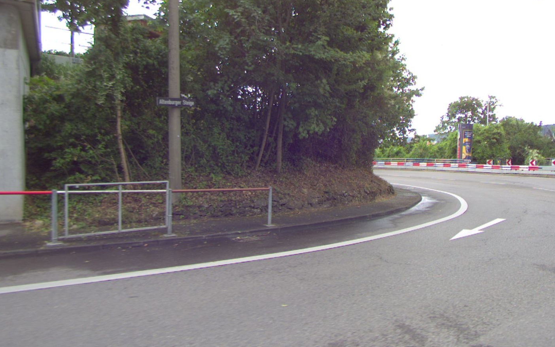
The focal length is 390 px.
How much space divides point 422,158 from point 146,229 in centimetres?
4043

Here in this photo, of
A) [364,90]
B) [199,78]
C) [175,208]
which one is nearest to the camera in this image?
[175,208]

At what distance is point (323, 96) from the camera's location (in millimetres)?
14441

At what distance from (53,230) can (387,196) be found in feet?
45.8

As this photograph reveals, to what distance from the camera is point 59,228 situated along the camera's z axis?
7605 mm

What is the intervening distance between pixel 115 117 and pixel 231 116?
146 inches

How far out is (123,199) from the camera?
9.00 metres

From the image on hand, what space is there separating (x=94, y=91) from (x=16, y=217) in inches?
148

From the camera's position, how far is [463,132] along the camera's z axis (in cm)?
4159

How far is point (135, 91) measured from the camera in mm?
10393

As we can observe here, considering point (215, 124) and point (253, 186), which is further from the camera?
point (215, 124)

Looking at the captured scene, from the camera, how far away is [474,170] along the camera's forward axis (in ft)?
123

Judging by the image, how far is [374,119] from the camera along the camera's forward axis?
65.9ft

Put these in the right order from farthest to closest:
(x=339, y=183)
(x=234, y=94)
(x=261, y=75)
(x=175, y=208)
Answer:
(x=339, y=183)
(x=234, y=94)
(x=261, y=75)
(x=175, y=208)

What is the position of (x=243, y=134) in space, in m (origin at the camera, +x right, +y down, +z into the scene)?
(-1.16, -1.27, 13.15)

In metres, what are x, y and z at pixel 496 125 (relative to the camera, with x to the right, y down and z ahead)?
(25.97, -5.52, 46.51)

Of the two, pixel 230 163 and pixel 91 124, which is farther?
pixel 230 163

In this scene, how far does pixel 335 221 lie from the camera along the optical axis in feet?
36.1

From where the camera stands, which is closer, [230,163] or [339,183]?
[230,163]

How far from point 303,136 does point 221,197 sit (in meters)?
6.36

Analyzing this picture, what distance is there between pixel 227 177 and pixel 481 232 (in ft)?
22.3

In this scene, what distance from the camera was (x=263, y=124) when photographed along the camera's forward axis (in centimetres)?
1252

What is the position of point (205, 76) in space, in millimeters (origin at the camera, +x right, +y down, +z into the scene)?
(-1987, -2560, 10667)
